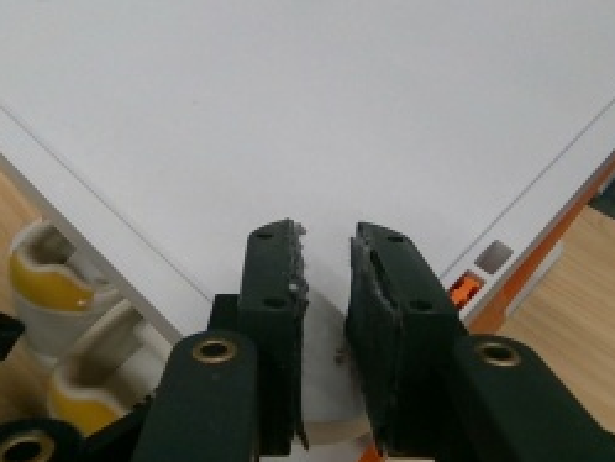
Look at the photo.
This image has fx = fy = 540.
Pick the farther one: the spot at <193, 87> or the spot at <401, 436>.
spot at <193, 87>
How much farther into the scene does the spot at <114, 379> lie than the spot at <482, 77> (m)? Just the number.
0.091
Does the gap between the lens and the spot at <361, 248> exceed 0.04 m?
Yes
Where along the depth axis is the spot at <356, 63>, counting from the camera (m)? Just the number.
0.173
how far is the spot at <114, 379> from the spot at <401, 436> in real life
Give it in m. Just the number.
0.221
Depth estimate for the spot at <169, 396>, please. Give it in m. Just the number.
0.060
